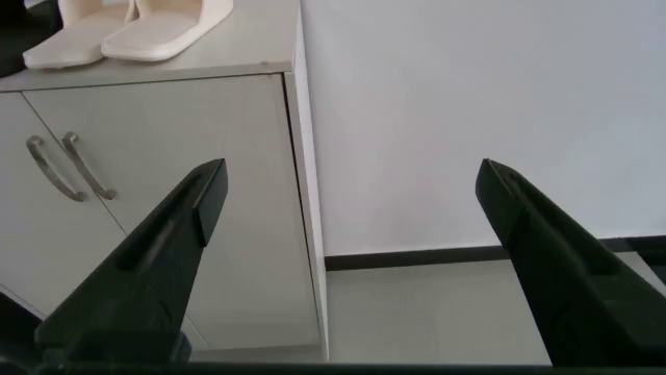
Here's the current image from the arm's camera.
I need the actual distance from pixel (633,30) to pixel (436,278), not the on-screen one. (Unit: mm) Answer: Around 771 millimeters, point to point.
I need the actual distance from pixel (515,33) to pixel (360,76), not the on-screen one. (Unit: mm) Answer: Around 322 millimeters, point to point.
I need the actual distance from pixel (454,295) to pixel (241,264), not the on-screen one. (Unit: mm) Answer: Around 684 millimeters, point to point.
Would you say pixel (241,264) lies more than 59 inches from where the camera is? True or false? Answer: false
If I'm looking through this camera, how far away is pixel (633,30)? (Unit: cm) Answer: Depth: 68.5 centimeters.
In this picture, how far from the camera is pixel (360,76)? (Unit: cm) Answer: Maybe 72.0 centimeters.
